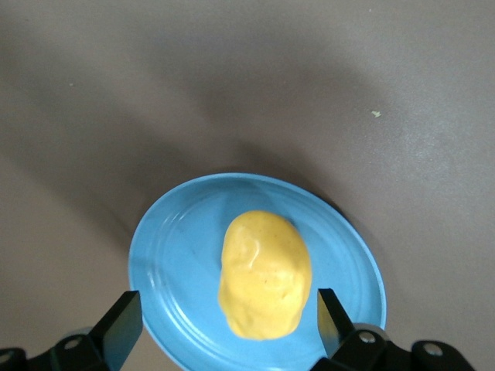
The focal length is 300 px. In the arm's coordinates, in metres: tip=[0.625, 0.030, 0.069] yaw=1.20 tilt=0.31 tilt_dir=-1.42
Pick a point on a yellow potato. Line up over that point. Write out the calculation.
Yellow potato: at (265, 278)
Spot straight below the gripper: (240, 274)
Gap right in the picture ≈ 0.015 m
Gap up in the picture ≈ -0.001 m
Picture right, in the arm's axes = (cos(yaw), sin(yaw)) = (cos(1.20), sin(1.20)) = (0.362, 0.932)
Picture up, in the arm's axes = (-sin(yaw), cos(yaw)) = (-0.932, 0.362)
Move = gap right · picture right + gap up · picture up = 0.015 · (0.362, 0.932) + (-0.001) · (-0.932, 0.362) = (0.006, 0.014) m
Target = tip + move = (0.625, 0.030) + (0.006, 0.014) = (0.631, 0.044) m
Distance to move = √(0.006² + 0.014²) = 0.015 m
Lined up to begin with (within 0.02 m)? 0.015 < 0.02, so yes
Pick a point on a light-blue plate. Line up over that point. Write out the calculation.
Light-blue plate: at (175, 246)
Spot straight below the gripper: (240, 274)
Gap right in the picture ≈ -0.068 m
Gap up in the picture ≈ -0.012 m, ignoring height (the point only appears above the landing spot because of the viewpoint)
Picture right, in the arm's axes = (cos(yaw), sin(yaw)) = (cos(1.20), sin(1.20)) = (0.362, 0.932)
Picture up, in the arm's axes = (-sin(yaw), cos(yaw)) = (-0.932, 0.362)
Move = gap right · picture right + gap up · picture up = -0.068 · (0.362, 0.932) + (-0.012) · (-0.932, 0.362) = (-0.013, -0.068) m
Target = tip + move = (0.625, 0.030) + (-0.013, -0.068) = (0.612, -0.038) m
Distance to move = √((-0.013)² + (-0.068)²) = 0.069 m
Lined up to begin with (within 0.02 m)? 0.069 ≥ 0.02, so no
